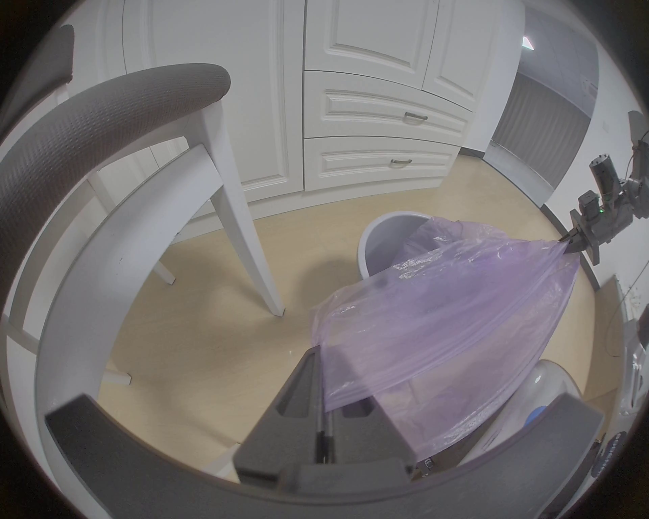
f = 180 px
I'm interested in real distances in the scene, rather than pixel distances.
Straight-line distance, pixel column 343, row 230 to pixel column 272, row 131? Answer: 37.4 cm
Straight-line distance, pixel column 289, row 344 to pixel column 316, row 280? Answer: 18.0 cm
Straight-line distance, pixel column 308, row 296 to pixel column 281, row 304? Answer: 8.3 cm
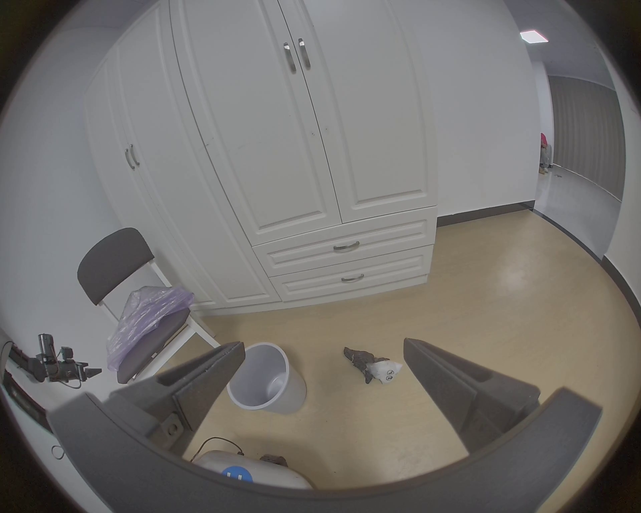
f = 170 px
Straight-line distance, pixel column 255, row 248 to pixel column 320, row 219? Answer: 31.4 cm
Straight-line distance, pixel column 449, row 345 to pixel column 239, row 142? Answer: 110.0 cm
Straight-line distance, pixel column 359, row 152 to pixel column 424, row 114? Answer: 26.6 cm
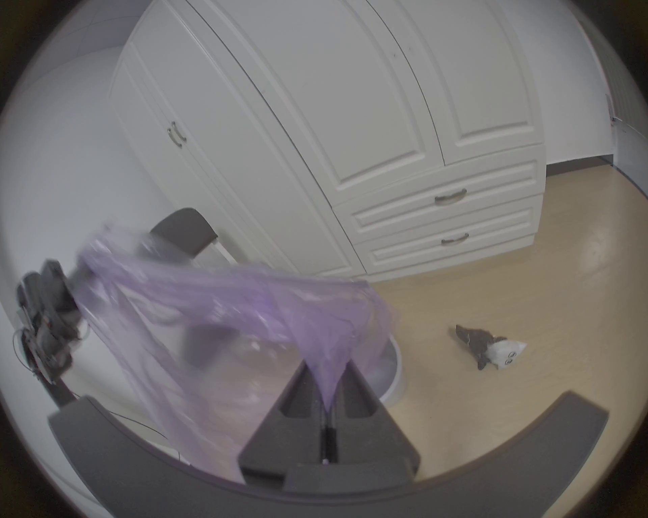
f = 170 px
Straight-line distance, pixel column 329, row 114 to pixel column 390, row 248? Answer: 51.9 cm
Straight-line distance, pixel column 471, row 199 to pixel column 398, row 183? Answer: 26.2 cm
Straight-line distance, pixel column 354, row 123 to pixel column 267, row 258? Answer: 72.6 cm
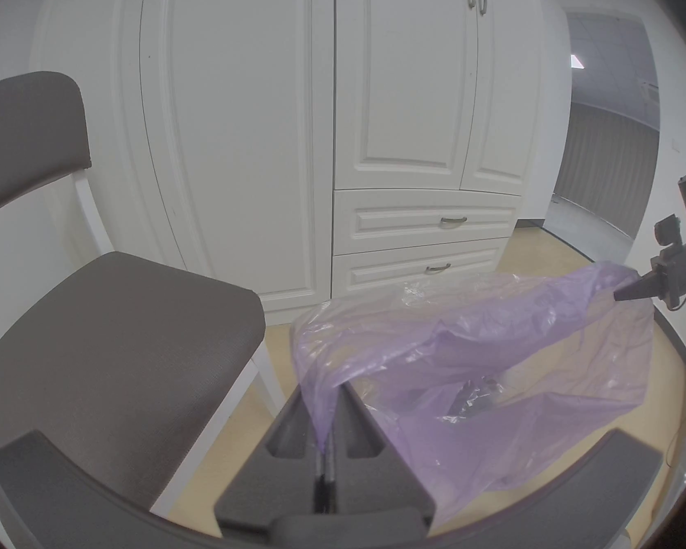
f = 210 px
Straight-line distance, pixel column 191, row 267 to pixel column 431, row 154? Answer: 69.9 cm
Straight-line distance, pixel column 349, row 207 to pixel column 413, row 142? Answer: 23.1 cm
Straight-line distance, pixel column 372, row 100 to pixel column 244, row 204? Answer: 37.0 cm
